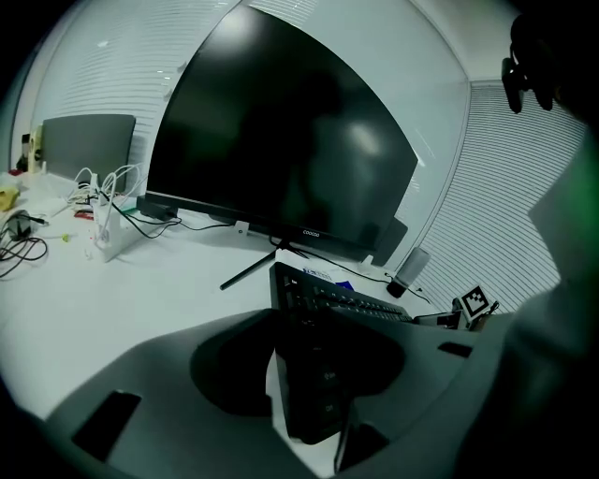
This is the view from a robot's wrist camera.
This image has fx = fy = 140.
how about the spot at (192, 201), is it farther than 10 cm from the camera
yes
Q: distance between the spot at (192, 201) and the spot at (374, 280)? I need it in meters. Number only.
0.606
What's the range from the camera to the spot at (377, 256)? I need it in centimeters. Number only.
61.9
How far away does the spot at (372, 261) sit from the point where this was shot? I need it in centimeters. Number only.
62.3
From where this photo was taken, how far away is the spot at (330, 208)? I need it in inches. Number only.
11.8
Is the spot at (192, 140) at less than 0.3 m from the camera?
yes
